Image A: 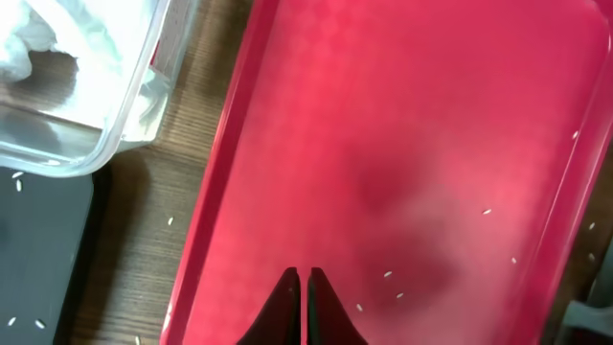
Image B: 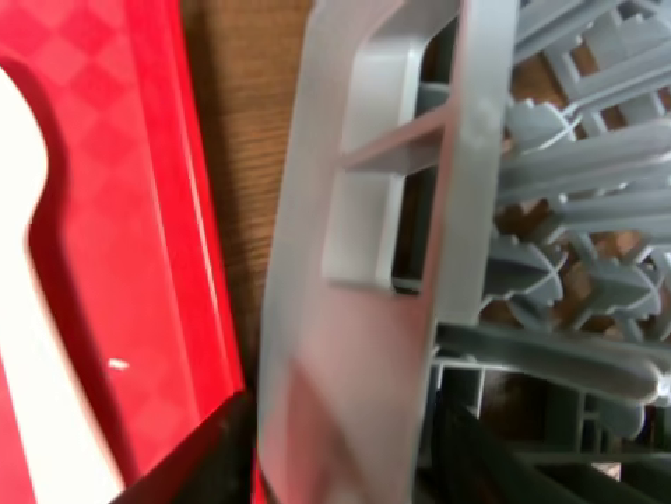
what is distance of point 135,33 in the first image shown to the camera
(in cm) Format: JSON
{"answer_cm": 12.8}
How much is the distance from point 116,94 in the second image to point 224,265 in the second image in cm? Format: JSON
{"answer_cm": 6.3}
